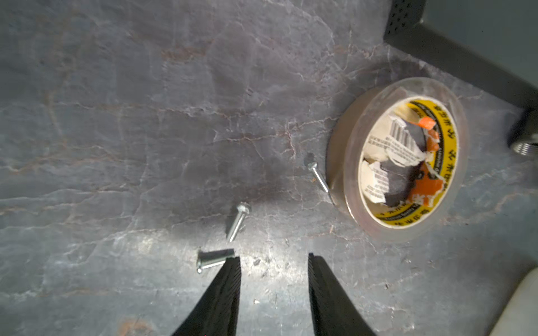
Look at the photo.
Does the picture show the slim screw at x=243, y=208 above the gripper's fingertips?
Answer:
yes
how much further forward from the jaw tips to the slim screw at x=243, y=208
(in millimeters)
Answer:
27 mm
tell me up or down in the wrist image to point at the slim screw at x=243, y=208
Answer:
up
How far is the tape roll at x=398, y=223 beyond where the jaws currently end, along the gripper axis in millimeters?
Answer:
35 mm
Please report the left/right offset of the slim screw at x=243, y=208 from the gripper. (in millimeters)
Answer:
left 17 mm
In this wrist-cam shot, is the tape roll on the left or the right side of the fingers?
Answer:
right
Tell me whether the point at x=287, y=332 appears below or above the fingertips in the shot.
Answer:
below
